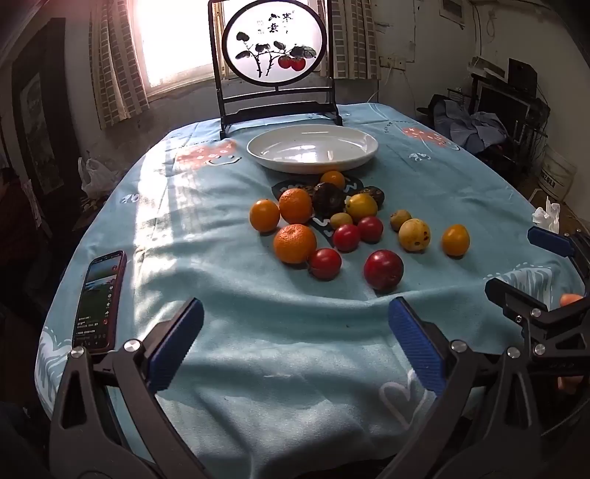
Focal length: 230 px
Is the red cherry tomato at 324,263 narrow enough for the robot's fingers, which open to 1.9cm?
no
Does sliding the white plate at 298,148 across to the phone bring it closer to the camera or take it farther from the camera?
closer
Where the phone at 107,288 currently is, that's where the dark red fruit at 384,266 should go; what's the move in the camera's left/right, up/down and forward/back directions? Give it in centimeters. No need to be exact.
left by 32; down by 4; forward by 2
which way does the red cherry tomato at 324,263 need to move to get to the phone? left or right?
left
To bring the phone to the white plate at 298,148, is the motion to the right or to the left in the image?
right
